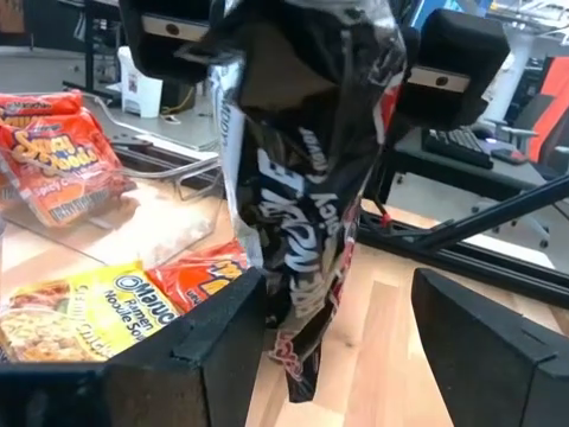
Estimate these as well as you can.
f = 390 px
What's the camera's distance to the surface at (259, 108)? 7.8 cm
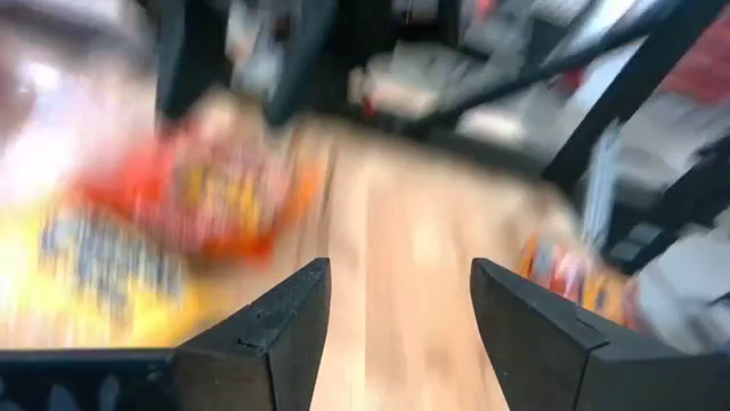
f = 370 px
What's the camera's distance to the surface at (179, 331)? 19.0 cm
